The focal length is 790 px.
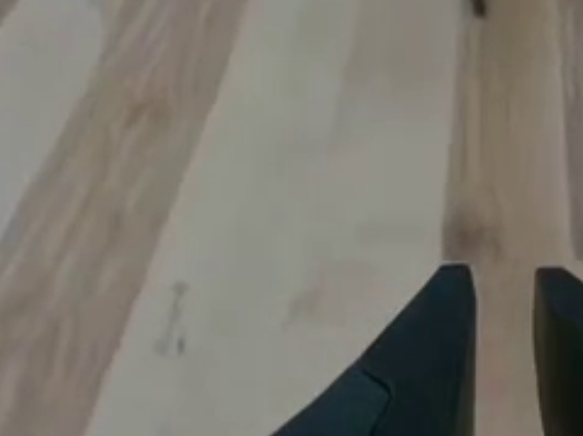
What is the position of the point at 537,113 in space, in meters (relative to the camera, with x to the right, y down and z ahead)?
(0.094, -0.040, 0.291)

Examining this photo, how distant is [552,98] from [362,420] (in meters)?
0.258

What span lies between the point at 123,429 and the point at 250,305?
0.048m

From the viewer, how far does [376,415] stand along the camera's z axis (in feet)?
0.217

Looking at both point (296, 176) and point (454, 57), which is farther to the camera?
point (454, 57)

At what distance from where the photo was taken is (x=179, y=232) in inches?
10.13

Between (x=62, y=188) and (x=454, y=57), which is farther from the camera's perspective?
(x=454, y=57)

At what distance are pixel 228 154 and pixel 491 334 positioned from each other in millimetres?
108

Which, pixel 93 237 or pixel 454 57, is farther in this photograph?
pixel 454 57

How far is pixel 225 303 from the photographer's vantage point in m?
0.241

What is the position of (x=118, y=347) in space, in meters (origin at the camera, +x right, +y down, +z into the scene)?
(-0.046, 0.035, 0.232)

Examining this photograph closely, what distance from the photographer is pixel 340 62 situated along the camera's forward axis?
12.16 inches

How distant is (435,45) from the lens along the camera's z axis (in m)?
0.316

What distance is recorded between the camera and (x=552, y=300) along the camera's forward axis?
91mm

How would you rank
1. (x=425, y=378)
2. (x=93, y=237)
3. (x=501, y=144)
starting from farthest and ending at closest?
(x=501, y=144) > (x=93, y=237) > (x=425, y=378)

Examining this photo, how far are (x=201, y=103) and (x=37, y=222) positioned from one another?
0.071 meters

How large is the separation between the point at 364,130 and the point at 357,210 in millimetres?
38

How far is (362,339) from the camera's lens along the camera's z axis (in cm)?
23.2

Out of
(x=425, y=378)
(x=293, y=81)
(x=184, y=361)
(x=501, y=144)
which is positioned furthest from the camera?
(x=293, y=81)

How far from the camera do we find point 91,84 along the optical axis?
30.0cm

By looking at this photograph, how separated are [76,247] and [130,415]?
5.9 cm

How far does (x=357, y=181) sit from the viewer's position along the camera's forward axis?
0.270 meters

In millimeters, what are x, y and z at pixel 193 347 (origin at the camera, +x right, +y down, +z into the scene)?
(-26, 36, 232)
